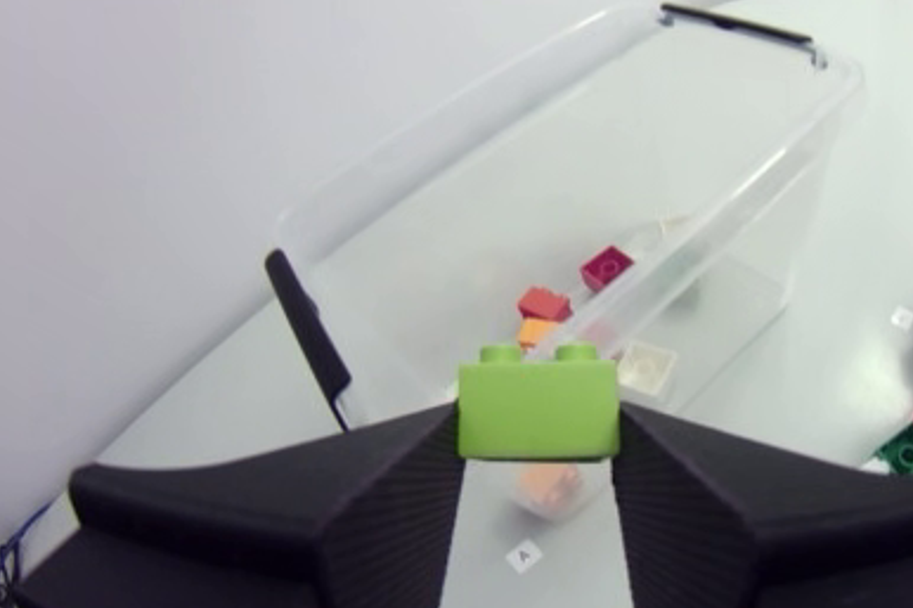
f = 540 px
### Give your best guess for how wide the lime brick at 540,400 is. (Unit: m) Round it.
Somewhere near 0.02 meters.

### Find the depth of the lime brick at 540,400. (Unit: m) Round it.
Close to 0.10 meters.

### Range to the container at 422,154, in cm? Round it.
Depth: 30 centimeters.

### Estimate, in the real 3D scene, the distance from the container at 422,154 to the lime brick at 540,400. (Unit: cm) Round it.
Just about 23 centimeters.

